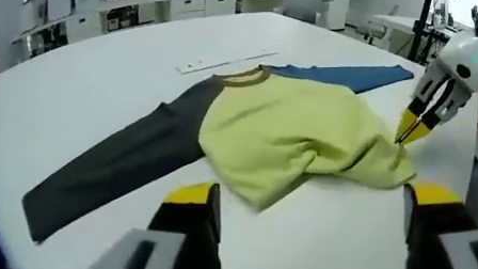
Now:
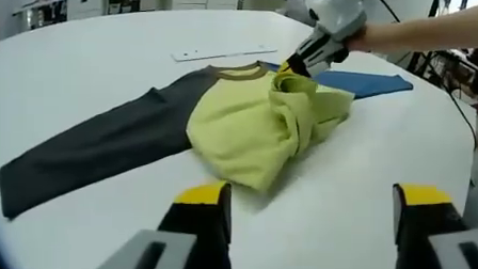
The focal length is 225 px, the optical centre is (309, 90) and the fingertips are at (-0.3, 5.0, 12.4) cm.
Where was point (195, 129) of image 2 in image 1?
[206, 138]
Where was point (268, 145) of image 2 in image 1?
[277, 149]
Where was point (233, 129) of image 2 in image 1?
[242, 135]
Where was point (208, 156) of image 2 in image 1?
[221, 163]
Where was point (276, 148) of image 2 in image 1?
[286, 151]
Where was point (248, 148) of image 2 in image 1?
[258, 153]
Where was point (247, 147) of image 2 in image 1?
[257, 152]
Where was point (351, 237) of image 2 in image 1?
[362, 231]
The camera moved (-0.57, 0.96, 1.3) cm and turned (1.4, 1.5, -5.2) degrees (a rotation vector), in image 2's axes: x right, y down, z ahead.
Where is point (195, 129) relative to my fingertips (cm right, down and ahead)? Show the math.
Same point in image 1: (206, 138)
Lens distortion: too large to triangulate
Depth by eye ≈ 25.9 cm
Right of the camera ≈ -14.5 cm
Down from the camera ≈ 5.0 cm
Offset = (right, down, depth) - fingertips = (-14.5, 5.0, 25.9) - (-0.3, 5.0, 12.4) = (-14.2, 0.0, 13.5) cm
Between the fingers? no
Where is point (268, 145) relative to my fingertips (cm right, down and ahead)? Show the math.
Same point in image 1: (277, 149)
Lens distortion: small
With the camera's turn undone = (277, 149) rotated by (-1.4, -1.5, 5.2) degrees = (265, 152)
Shift in y = 152 - 145 = 7 px, too small to triangulate
Depth by eye ≈ 25.5 cm
Right of the camera ≈ -4.8 cm
Down from the camera ≈ 6.4 cm
Offset = (right, down, depth) - fingertips = (-4.8, 6.4, 25.5) - (-0.3, 5.0, 12.4) = (-4.5, 1.4, 13.1) cm
Between the fingers? no
